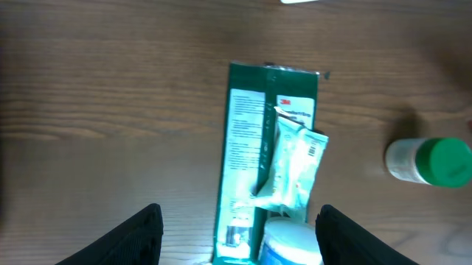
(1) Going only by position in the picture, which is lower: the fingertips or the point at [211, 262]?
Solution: the point at [211, 262]
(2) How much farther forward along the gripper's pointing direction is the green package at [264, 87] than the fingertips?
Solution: 11.2 inches
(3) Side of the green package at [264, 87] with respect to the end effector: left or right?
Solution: right
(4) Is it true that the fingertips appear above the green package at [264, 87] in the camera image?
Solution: no
